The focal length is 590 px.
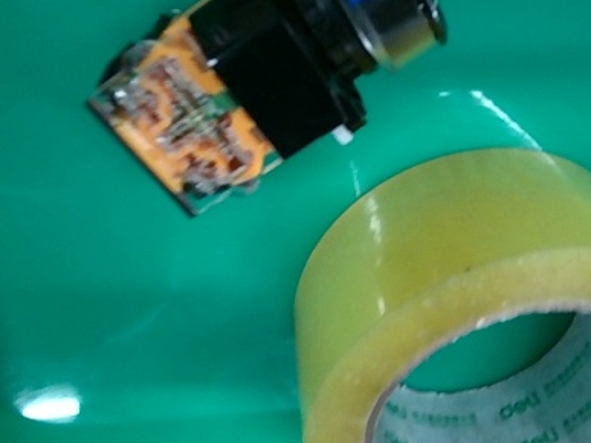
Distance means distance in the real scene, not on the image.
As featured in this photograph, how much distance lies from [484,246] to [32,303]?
0.124 metres

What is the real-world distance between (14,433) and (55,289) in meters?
0.062

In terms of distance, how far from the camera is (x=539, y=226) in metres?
0.125

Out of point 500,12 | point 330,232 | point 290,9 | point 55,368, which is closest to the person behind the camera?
point 290,9

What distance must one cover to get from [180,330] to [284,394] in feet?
0.142

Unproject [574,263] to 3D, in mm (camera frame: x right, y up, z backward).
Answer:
(57, -9, -118)

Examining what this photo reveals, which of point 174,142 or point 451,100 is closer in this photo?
point 174,142

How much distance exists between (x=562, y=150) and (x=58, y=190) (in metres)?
0.132

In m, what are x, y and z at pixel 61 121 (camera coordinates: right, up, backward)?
(-0.055, 0.023, -0.143)

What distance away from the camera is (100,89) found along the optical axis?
4.51 inches

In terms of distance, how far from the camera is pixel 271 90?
0.115 m

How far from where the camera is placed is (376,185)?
0.158 meters

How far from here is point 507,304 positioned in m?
0.121

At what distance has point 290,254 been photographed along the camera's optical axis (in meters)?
0.167

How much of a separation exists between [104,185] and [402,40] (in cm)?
8.4

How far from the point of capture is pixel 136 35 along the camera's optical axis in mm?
133

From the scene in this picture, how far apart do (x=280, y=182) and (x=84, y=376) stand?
0.295 feet

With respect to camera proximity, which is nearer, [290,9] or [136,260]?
[290,9]

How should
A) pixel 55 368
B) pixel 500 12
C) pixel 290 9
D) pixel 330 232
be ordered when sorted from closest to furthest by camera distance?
pixel 290 9
pixel 500 12
pixel 330 232
pixel 55 368

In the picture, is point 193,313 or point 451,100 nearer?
point 451,100

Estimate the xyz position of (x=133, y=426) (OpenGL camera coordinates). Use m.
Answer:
(-0.054, -0.069, -0.199)

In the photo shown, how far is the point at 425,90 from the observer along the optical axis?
14.5 cm

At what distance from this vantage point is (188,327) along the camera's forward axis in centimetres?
17.8
